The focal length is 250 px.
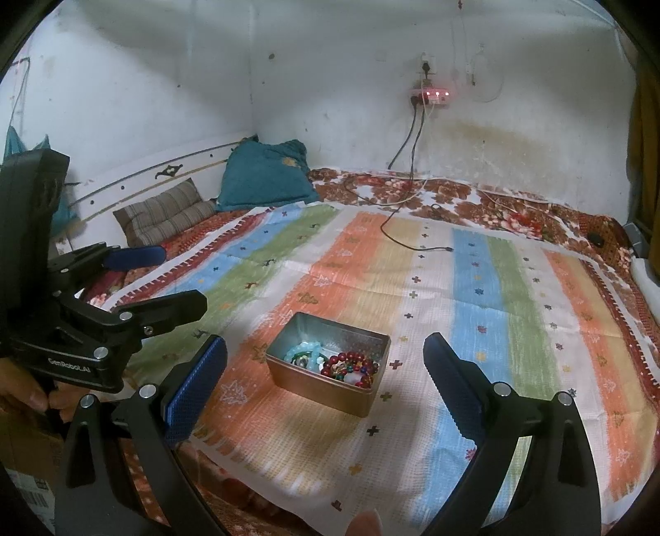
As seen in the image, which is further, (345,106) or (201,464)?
(345,106)

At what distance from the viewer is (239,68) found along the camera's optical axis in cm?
100.6

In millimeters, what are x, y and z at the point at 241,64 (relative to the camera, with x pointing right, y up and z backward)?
(-488, 1148, -1004)

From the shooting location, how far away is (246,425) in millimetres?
258

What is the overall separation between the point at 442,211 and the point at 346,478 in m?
0.86

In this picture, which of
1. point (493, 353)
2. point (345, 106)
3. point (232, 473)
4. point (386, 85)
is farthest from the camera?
point (345, 106)

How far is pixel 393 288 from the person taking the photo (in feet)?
1.63

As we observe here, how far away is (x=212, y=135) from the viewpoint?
1031mm

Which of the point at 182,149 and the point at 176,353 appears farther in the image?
the point at 182,149

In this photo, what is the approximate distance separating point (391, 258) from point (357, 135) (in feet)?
2.53

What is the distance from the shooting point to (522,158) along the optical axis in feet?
2.52

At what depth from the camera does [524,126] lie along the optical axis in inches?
27.22

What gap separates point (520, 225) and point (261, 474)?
101.7cm

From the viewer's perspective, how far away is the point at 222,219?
0.84m

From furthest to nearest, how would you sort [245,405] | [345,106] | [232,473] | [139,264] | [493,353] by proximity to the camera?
[345,106] > [493,353] > [245,405] > [232,473] > [139,264]

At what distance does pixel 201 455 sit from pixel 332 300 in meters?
0.35

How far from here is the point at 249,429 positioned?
0.833 feet

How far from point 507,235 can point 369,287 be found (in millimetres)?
569

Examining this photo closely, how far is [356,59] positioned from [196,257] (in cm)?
107.0

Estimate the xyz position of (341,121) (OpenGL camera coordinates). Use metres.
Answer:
(0.057, 0.711, -1.065)

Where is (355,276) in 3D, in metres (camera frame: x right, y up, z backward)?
(0.055, -0.015, -0.538)

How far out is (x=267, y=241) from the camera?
2.269ft

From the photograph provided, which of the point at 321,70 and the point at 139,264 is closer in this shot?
the point at 139,264
